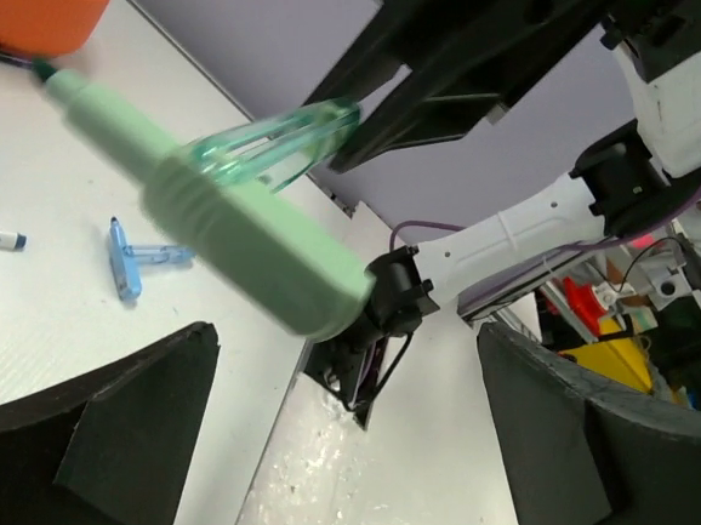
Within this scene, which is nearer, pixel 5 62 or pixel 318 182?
pixel 5 62

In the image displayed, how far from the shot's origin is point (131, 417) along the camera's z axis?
9.7 centimetres

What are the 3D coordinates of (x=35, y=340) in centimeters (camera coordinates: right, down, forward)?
(-23.7, 5.9, 35.9)

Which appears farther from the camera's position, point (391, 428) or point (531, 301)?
point (531, 301)

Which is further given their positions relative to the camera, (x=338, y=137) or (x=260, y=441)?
(x=260, y=441)

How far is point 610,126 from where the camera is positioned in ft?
2.285

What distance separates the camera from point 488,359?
13.8 cm

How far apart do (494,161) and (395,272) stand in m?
0.340

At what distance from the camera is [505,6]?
145 mm

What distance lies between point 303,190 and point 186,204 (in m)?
0.655

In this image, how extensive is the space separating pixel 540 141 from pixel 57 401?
29.97 inches

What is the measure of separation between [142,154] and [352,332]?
51.0 cm

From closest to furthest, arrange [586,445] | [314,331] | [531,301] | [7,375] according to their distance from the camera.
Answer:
1. [586,445]
2. [314,331]
3. [7,375]
4. [531,301]

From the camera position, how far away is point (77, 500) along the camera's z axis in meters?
0.079

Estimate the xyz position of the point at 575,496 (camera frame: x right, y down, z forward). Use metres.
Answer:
(0.039, 0.041, 0.080)

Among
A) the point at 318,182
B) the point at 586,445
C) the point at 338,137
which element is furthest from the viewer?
the point at 318,182

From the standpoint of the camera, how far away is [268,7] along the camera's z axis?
697mm

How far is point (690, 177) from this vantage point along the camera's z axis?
40.8 centimetres

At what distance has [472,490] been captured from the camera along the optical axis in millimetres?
645

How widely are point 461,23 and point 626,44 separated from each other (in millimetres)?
171

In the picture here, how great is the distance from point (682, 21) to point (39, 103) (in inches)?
20.89

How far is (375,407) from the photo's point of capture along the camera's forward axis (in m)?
0.592

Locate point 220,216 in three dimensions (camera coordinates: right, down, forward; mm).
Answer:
(-25, -9, 92)
